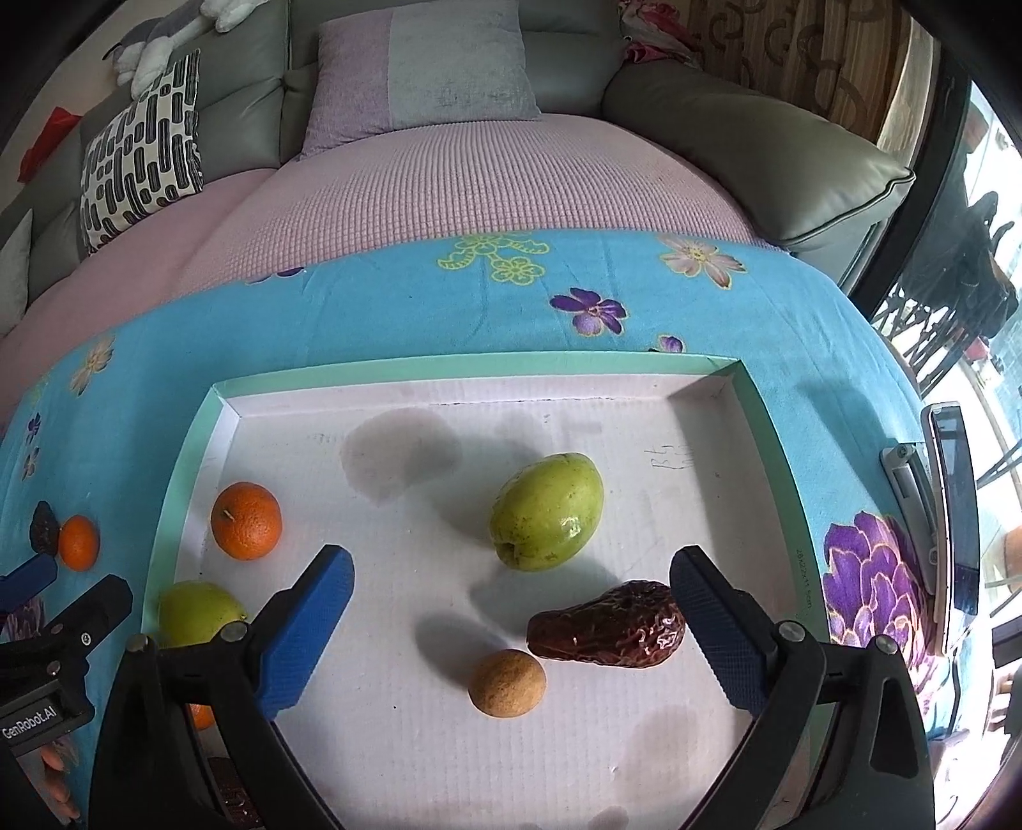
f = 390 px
Does the green mango at (548,511) stretch wider than 9 cm? no
What's the depth of the small tan fruit at (509,681) in this frame? Use cm. 11 cm
